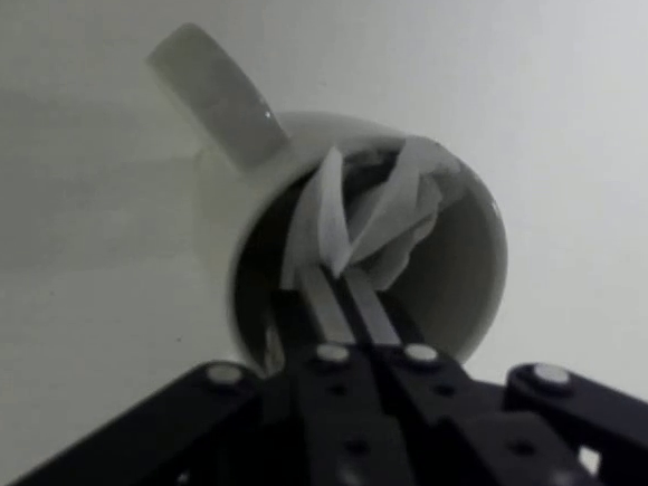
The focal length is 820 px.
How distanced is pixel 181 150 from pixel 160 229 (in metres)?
0.031

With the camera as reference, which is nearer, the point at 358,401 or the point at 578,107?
the point at 358,401

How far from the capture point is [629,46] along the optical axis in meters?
0.328

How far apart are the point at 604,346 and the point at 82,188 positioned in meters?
0.231

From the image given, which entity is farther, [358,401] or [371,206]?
[371,206]

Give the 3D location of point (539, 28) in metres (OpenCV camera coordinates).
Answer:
(0.077, -0.079, 0.315)

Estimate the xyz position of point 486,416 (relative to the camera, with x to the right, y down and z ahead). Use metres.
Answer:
(0.021, 0.023, 0.112)

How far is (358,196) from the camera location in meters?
0.180

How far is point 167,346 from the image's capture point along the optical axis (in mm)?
315

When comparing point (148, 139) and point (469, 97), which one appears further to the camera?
point (469, 97)

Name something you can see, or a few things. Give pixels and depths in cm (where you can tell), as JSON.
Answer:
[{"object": "mug", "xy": [477, 270]}, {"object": "pale crumpled tea bag", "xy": [399, 206], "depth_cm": 17.7}]

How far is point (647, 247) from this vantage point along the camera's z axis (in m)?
0.361

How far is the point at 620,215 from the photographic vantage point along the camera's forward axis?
35.2 cm

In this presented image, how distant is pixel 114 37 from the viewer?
269 mm

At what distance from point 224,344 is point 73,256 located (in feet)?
0.233

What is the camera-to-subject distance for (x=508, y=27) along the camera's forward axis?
311 millimetres

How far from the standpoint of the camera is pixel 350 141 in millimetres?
178

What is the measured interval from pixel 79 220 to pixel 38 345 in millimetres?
52
